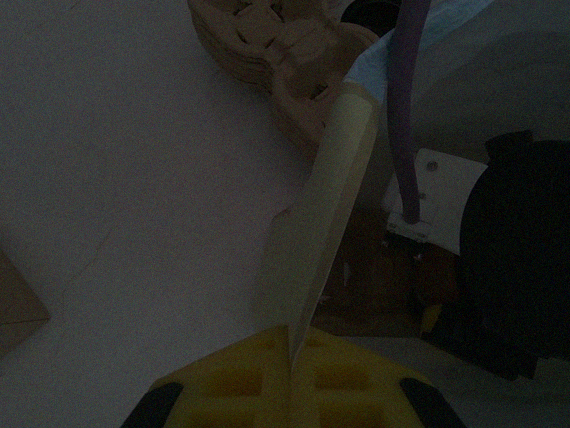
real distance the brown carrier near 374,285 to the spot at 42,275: 29.3cm.
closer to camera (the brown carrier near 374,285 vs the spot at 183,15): The brown carrier near 374,285.
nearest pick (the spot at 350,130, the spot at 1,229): The spot at 350,130.
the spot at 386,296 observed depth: 28.7cm.
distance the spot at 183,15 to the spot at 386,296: 35.8cm.
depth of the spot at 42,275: 31.2cm.
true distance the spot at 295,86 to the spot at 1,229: 29.7cm.
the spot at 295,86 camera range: 29.8cm.
